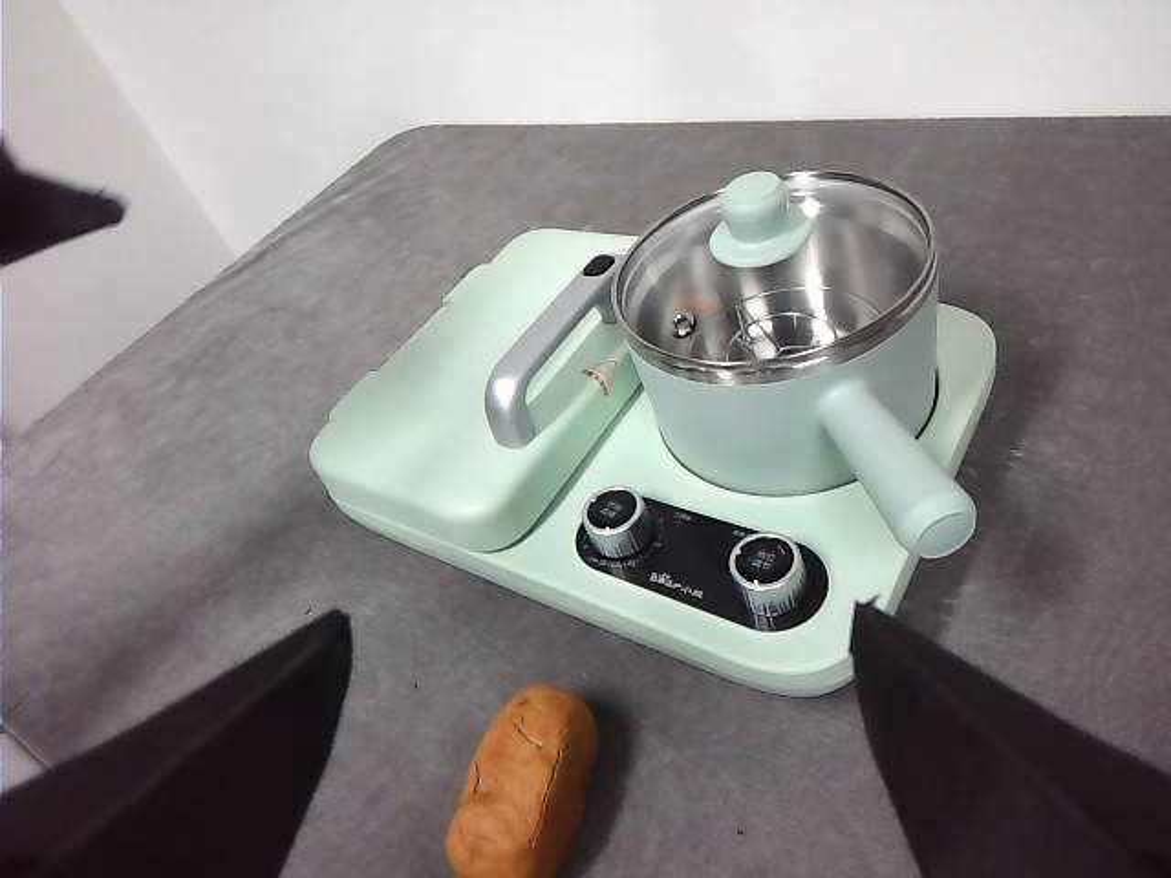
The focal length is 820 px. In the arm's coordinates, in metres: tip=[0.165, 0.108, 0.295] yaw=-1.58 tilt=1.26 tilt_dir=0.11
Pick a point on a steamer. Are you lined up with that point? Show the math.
Steamer: at (789, 374)
Going straight down, the gripper lands: below the image
Offset right in the image ≈ 0.042 m
Offset up in the image ≈ 0.220 m
Image right, in the arm's axes = (cos(yaw), sin(yaw)) = (cos(-1.58), sin(-1.58)) = (-0.009, -1.000)
Image up, in the arm's axes = (-sin(yaw), cos(yaw)) = (1.000, -0.009)
Move = offset right × image right + offset up × image up = 0.042 × (-0.009, -1.000) + 0.220 × (1.000, -0.009) = (0.220, -0.044) m
Goal = tip + move = (0.165, 0.108) + (0.220, -0.044) = (0.385, 0.064) m
Length of the move = √(0.220² + (-0.044)²) = 0.224 m
Lined up (within 0.02 m)? 0.224 ≥ 0.02, so no
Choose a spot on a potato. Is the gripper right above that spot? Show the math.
Potato: at (526, 778)
Going straight down, the gripper lands: below the image
Offset right in the image ≈ -0.111 m
Offset up in the image ≈ 0.106 m
Image right, in the arm's axes = (cos(yaw), sin(yaw)) = (cos(-1.58), sin(-1.58)) = (-0.009, -1.000)
Image up, in the arm's axes = (-sin(yaw), cos(yaw)) = (1.000, -0.009)
Move = offset right × image right + offset up × image up = -0.111 × (-0.009, -1.000) + 0.106 × (1.000, -0.009) = (0.107, 0.110) m
Goal = tip + move = (0.165, 0.108) + (0.107, 0.110) = (0.272, 0.218) m
Length of the move = √(0.107² + 0.110²) = 0.153 m
Lined up (within 0.02 m)? 0.153 ≥ 0.02, so no
